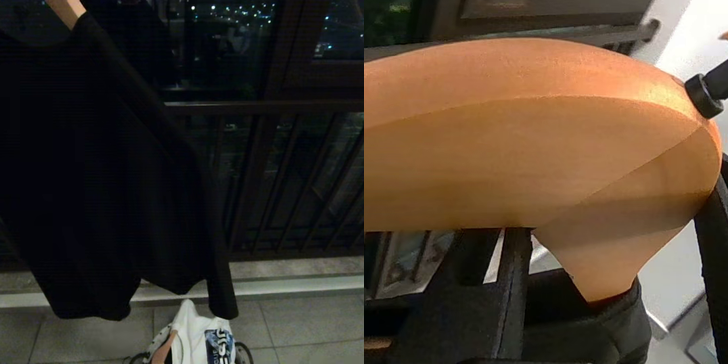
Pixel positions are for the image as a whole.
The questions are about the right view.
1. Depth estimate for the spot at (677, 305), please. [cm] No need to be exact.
It's about 166 centimeters away.
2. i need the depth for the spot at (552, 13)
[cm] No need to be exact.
That's 95 centimeters.
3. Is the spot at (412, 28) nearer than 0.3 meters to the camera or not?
no
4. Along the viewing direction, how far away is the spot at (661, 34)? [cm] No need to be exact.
I'd estimate 125 centimeters.
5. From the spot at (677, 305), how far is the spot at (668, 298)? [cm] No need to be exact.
Roughly 4 centimeters.
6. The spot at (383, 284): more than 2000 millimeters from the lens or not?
no
